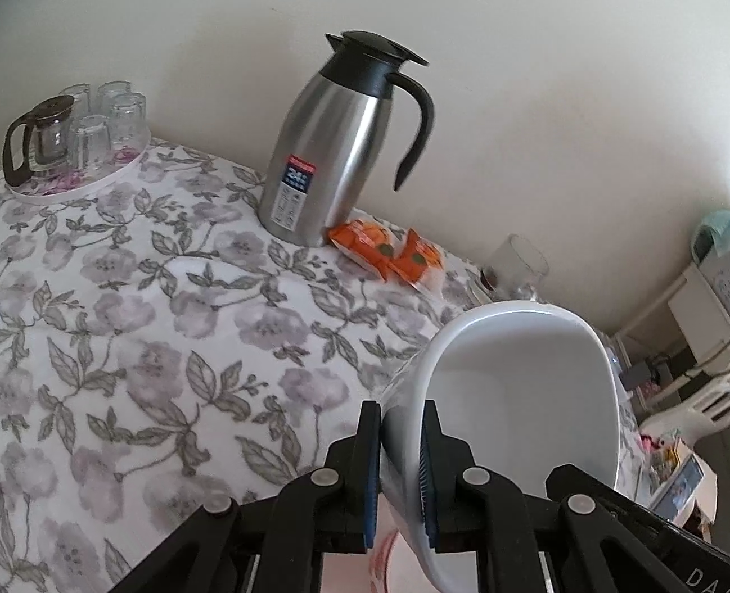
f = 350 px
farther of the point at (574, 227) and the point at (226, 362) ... the point at (574, 227)
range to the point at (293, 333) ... 35.8 centimeters
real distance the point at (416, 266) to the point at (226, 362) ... 26.8 centimeters
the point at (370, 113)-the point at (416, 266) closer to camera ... the point at (370, 113)
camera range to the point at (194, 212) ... 41.6 centimeters
